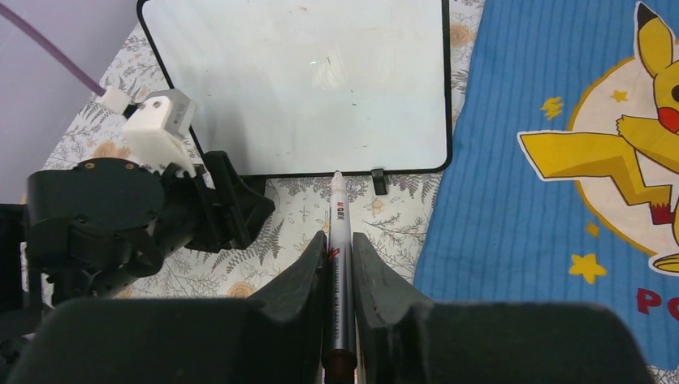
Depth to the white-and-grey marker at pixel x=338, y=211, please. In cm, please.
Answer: 16.5 centimetres
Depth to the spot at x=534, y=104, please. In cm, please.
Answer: 38.6 centimetres
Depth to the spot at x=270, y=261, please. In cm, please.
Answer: 41.4 centimetres
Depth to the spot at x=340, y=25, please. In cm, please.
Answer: 30.9 centimetres
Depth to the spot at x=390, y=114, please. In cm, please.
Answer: 34.5 centimetres
